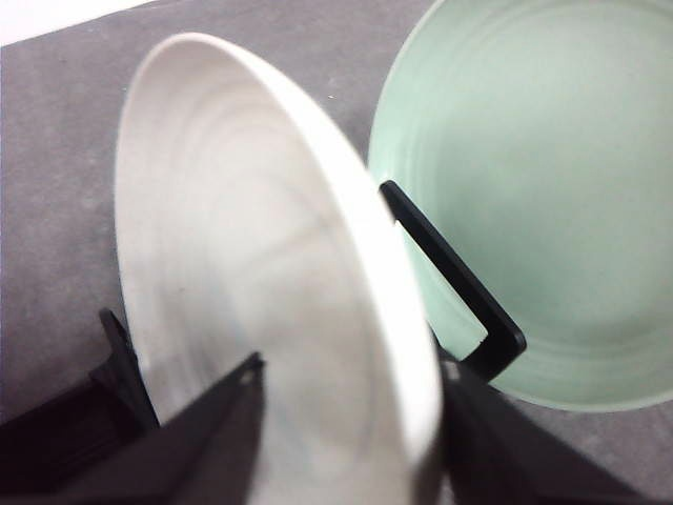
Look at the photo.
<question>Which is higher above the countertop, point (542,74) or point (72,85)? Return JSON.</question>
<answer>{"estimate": "point (542,74)"}</answer>
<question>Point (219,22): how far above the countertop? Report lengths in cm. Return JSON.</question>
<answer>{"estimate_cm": 0.0}</answer>
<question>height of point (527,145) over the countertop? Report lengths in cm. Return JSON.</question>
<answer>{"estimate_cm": 9.8}</answer>
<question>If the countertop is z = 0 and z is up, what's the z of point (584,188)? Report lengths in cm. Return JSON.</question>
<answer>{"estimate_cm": 10.2}</answer>
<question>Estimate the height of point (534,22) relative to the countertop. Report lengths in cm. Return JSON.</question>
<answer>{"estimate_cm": 14.0}</answer>
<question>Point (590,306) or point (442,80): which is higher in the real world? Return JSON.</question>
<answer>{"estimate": "point (442,80)"}</answer>
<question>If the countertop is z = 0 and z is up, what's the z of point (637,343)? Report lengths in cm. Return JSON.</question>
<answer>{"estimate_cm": 8.2}</answer>
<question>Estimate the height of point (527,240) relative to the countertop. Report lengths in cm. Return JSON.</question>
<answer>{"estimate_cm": 6.8}</answer>
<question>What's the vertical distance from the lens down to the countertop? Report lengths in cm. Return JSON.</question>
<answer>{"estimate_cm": 26.6}</answer>
